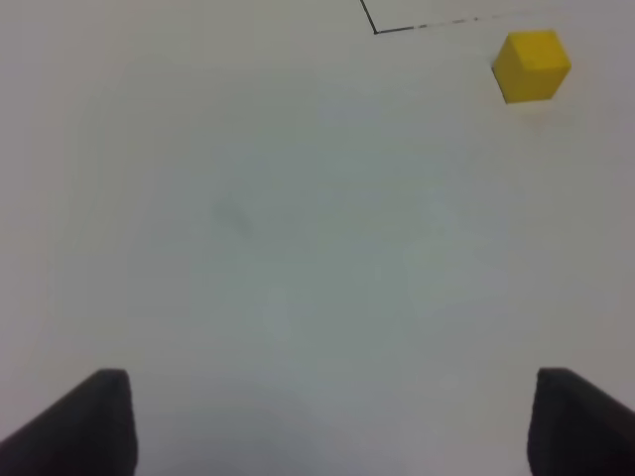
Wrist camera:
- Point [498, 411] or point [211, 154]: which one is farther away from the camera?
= point [211, 154]
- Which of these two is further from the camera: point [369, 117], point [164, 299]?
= point [369, 117]
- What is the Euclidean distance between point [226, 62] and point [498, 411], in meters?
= 0.329
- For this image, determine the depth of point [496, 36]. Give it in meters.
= 0.533
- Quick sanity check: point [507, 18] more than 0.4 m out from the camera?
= yes
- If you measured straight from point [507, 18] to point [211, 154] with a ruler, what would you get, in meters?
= 0.305
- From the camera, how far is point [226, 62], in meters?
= 0.485
